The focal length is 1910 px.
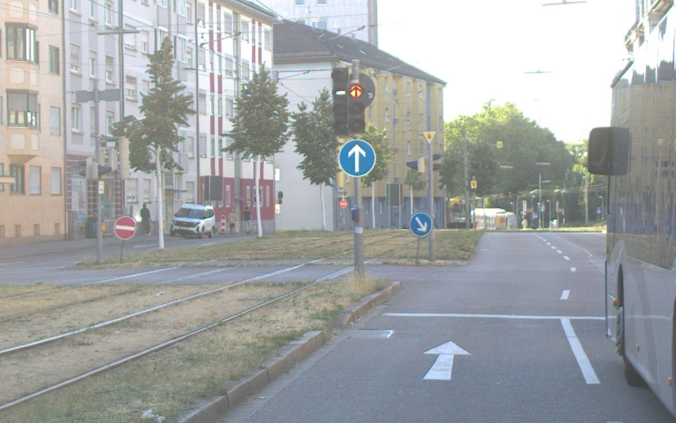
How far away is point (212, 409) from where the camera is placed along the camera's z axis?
12.9 meters

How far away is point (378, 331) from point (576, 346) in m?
3.31

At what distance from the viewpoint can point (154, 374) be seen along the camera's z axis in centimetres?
1609

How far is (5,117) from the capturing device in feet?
253

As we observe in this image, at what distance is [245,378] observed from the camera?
1514 centimetres

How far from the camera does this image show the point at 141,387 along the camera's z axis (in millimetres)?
14530

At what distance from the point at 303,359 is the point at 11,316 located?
886 centimetres

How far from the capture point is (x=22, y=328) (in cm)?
2383

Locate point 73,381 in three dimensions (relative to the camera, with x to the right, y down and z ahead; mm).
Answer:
(-2265, 1444, 16294)

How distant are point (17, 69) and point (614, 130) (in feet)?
204

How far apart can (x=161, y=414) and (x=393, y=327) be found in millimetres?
12432

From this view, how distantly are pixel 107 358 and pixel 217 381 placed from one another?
13.7ft

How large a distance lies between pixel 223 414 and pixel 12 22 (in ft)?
221

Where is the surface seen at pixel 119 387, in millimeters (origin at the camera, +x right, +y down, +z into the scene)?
(-1735, 1385, 15104)

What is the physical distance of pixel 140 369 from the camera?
17.0 meters

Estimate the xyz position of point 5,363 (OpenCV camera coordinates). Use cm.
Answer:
(-315, 144, 1805)

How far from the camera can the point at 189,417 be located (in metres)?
12.0

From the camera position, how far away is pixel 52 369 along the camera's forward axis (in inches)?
690
